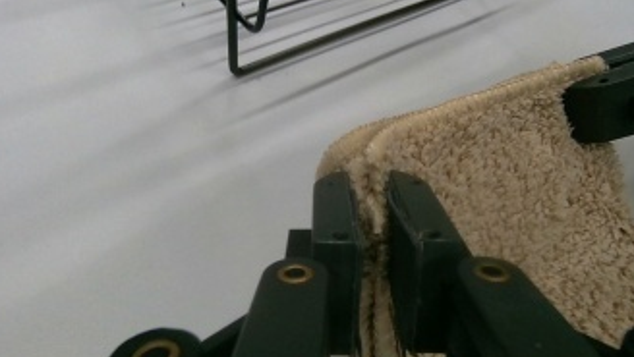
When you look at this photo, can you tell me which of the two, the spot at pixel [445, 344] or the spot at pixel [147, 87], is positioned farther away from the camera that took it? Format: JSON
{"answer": "spot at pixel [147, 87]"}
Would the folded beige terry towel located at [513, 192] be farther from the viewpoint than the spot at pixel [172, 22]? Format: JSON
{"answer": false}
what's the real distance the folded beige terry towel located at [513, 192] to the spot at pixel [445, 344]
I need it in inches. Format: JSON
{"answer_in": 3}
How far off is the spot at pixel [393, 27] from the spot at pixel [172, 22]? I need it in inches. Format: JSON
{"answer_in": 5}
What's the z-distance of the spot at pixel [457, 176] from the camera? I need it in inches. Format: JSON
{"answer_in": 5}
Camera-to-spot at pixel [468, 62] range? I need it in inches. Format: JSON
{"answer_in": 10}
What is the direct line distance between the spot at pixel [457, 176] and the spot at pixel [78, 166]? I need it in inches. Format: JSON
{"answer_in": 6}
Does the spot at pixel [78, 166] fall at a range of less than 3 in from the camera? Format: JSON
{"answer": false}
